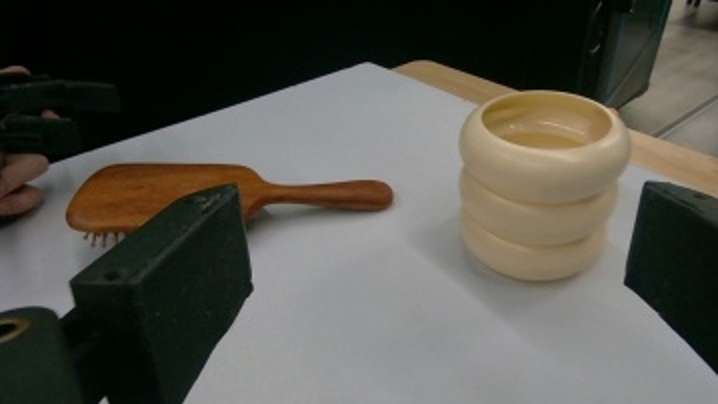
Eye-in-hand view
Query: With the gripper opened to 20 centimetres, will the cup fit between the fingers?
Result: Yes.
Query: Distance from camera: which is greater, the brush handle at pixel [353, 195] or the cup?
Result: The brush handle.
